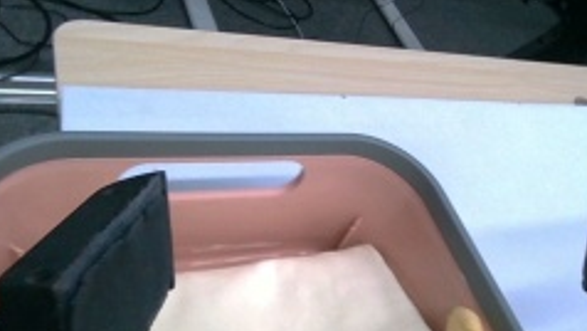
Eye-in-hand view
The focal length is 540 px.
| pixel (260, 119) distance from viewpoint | 38.2 centimeters |
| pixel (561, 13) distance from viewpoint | 257.5 centimeters |
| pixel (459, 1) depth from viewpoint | 228.7 centimeters |
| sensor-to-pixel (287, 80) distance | 45.5 centimeters |
